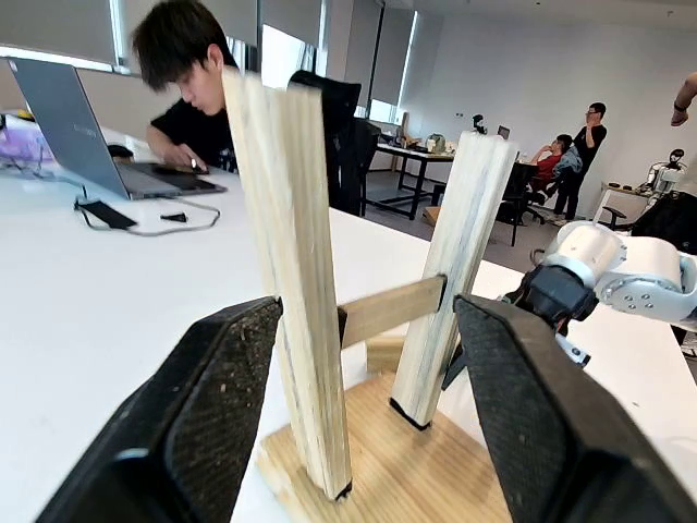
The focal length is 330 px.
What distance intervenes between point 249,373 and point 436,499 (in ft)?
0.69

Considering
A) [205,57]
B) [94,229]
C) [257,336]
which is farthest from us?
[205,57]

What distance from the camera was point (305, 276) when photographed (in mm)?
135

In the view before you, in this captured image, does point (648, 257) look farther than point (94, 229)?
No

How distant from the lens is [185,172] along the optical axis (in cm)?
91.4

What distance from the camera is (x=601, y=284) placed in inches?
11.08

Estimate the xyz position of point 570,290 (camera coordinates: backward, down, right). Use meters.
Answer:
(-0.254, 0.006, 0.163)

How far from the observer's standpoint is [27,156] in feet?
2.70

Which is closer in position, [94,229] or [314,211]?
[314,211]

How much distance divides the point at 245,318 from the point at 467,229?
0.17 metres

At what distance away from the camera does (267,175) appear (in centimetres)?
12.0

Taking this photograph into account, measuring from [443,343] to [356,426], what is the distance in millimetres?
99

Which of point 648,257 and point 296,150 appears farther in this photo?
point 648,257

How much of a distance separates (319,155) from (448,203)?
0.12 metres

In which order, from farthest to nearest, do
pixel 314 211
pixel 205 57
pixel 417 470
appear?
pixel 205 57 > pixel 417 470 > pixel 314 211

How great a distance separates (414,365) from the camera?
0.844ft

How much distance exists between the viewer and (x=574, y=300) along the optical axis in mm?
253

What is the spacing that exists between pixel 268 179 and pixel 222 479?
0.311ft

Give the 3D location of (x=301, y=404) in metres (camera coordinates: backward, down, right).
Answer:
(-0.178, 0.066, -0.030)

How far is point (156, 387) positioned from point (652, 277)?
34.2cm

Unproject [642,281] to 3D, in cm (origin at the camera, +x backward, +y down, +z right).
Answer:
(-26.7, -0.1, 23.1)

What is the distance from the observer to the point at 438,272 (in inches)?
9.01

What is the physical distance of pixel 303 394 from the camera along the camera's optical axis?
0.562ft
